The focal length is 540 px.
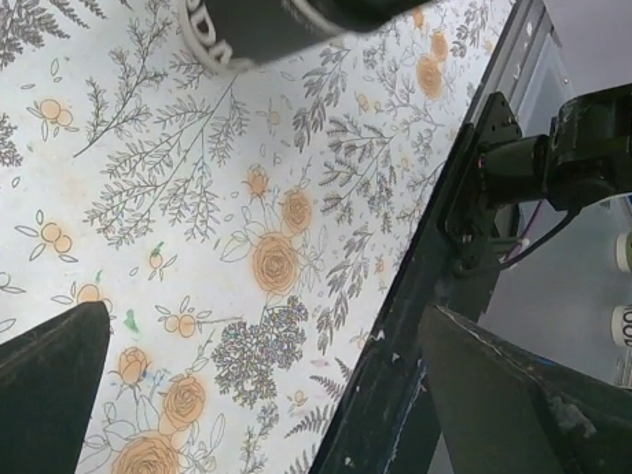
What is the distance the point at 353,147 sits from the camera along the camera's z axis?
0.423m

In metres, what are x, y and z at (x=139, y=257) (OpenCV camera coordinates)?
(-0.096, 0.011, 0.285)

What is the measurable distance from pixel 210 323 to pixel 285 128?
0.471 ft

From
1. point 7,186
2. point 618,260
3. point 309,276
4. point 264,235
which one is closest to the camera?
point 7,186

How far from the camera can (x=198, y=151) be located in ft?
1.044

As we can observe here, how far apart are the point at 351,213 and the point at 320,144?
58 millimetres

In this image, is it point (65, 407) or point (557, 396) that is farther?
point (65, 407)

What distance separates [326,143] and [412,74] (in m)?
0.142

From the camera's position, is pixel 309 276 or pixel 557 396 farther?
pixel 309 276

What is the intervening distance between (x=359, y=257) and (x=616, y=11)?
1.680ft

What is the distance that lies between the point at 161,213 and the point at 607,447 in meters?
0.260

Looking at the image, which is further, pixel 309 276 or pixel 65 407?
pixel 309 276

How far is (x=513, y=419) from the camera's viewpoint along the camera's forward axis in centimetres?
9.8

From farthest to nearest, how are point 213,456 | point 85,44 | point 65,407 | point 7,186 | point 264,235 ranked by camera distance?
1. point 264,235
2. point 213,456
3. point 85,44
4. point 7,186
5. point 65,407

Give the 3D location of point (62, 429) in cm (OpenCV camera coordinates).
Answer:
(-5.6, 4.3, 11.4)

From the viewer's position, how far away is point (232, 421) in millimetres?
320

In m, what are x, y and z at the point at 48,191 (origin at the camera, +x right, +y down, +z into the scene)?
(-0.130, -0.022, 0.252)

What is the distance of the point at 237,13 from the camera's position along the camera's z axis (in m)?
0.276

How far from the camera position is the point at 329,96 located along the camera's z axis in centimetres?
40.7

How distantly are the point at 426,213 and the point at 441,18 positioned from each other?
0.195 meters

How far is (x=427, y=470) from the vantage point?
0.461 meters

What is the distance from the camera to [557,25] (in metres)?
0.726

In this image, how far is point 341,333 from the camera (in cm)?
39.7
